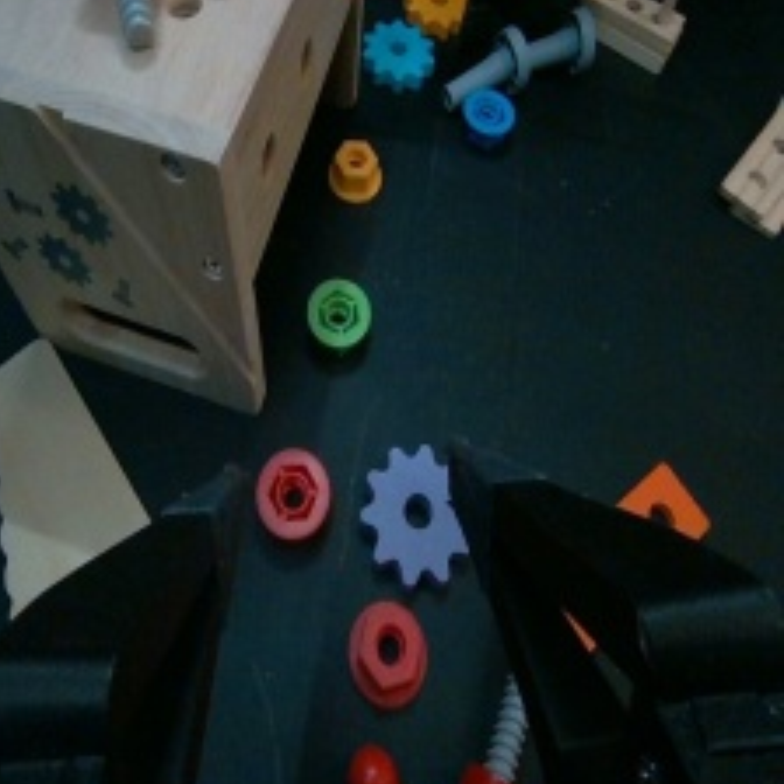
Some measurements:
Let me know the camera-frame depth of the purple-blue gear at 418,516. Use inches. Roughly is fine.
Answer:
About 10 in.
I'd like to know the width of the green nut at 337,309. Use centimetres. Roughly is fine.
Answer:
About 3 cm.
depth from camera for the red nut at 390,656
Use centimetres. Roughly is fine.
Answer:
About 22 cm.
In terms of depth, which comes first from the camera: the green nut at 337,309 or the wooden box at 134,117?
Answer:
The wooden box.
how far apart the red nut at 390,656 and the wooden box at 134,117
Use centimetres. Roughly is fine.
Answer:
About 18 cm.
